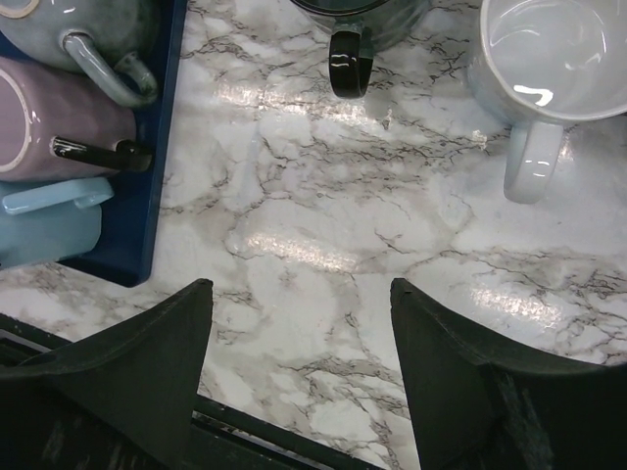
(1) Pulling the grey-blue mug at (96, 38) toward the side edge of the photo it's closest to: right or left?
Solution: left
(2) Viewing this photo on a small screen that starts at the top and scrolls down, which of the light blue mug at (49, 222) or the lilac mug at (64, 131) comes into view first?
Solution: the lilac mug
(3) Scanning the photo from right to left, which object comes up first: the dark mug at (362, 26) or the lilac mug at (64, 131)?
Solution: the dark mug
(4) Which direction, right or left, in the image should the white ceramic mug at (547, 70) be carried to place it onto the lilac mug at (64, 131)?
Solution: left
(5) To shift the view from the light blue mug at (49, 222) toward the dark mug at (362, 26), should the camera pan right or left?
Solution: right
